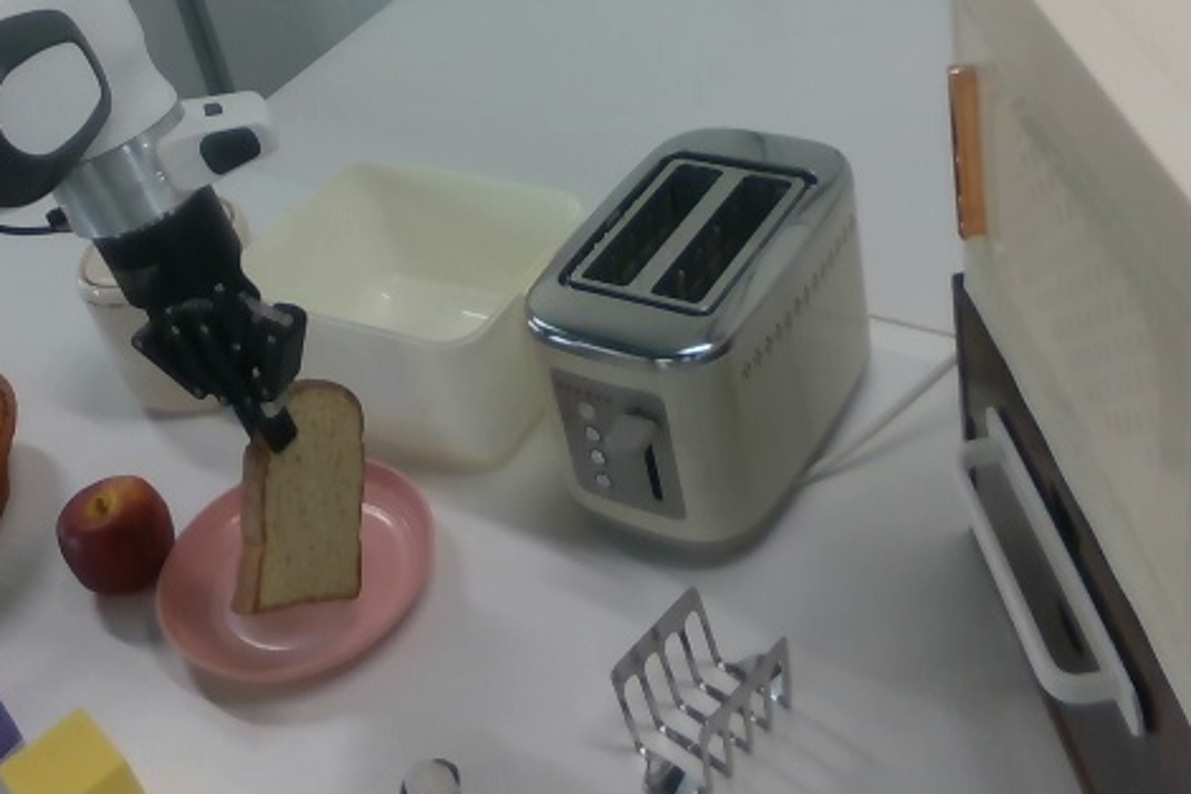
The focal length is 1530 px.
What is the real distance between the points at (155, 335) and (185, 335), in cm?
4.4
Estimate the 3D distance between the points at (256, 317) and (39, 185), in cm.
17.5
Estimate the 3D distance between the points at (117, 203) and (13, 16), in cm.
12.3
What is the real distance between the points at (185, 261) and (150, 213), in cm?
3.8
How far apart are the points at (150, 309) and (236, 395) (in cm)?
9.4
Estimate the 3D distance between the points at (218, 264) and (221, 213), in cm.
3.1
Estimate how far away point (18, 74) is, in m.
0.747
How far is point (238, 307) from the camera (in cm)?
89.0
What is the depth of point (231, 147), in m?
0.859
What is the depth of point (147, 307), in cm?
88.3
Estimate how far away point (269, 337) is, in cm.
88.8
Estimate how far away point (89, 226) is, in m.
0.855
